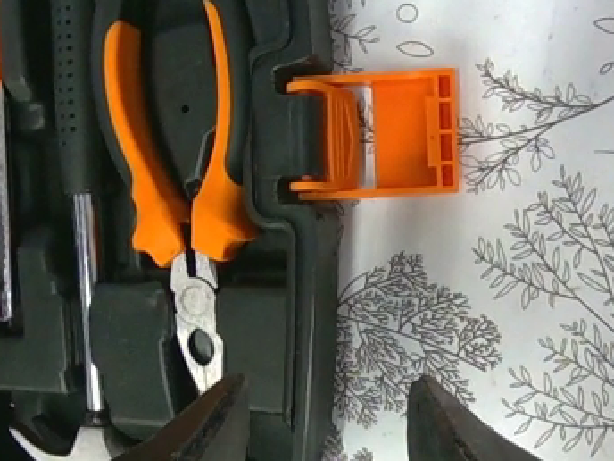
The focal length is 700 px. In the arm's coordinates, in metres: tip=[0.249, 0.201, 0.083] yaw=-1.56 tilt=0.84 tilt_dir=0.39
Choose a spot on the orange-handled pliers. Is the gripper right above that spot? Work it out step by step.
Orange-handled pliers: pixel (222, 229)
Going straight down, the gripper lands at: (426, 337)
Error right in the picture ≈ -0.057 m
Error up in the picture ≈ 0.034 m
Picture right, in the arm's axes = (cos(yaw), sin(yaw)) = (cos(-1.56), sin(-1.56)) = (0.011, -1.000)
Picture up, in the arm's axes = (-sin(yaw), cos(yaw)) = (1.000, 0.011)
Move = error right × picture right + error up × picture up = -0.057 × (0.011, -1.000) + 0.034 × (1.000, 0.011) = (0.033, 0.057) m
Goal = tip + move = (0.249, 0.201) + (0.033, 0.057) = (0.282, 0.258) m
Distance to move = √(0.033² + 0.057²) = 0.066 m
Lined up (within 0.02 m)? 0.066 ≥ 0.02, so no
